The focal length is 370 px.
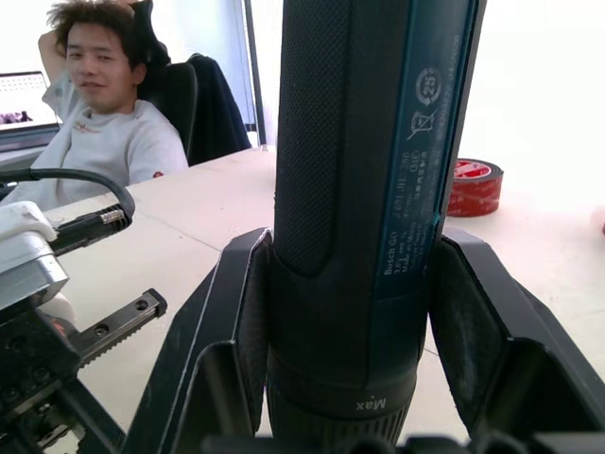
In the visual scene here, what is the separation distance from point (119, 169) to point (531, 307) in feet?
3.289

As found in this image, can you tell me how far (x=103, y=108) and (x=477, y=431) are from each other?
108.3 cm

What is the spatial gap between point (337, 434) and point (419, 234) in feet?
0.161

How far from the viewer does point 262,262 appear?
3.15 inches

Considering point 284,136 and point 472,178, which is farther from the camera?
point 472,178

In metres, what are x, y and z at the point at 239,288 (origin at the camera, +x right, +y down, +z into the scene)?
(-0.011, 0.011, 0.066)

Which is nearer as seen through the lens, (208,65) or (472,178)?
(472,178)

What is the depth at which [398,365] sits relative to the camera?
7.8 cm

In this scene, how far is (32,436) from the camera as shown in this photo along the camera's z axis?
4.76 inches

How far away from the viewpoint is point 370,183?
0.063 metres

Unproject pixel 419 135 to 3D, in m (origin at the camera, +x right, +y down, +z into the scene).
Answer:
(0.019, -0.015, 0.062)

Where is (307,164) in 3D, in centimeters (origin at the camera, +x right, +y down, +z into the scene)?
(0.1, -1.1, 6.7)

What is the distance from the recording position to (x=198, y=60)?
0.963 metres

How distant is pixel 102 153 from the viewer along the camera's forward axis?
0.906m

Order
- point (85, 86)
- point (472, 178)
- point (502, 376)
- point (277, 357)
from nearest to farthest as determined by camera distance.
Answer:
point (502, 376) < point (277, 357) < point (472, 178) < point (85, 86)

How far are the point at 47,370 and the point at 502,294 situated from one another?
0.447 feet

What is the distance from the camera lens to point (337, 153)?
0.208 feet

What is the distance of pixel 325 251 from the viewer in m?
0.069

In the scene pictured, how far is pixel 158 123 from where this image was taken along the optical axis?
92.4 cm

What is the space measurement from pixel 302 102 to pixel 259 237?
3.2cm

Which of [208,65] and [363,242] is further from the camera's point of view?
[208,65]

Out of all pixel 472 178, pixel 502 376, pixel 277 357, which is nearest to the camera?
pixel 502 376
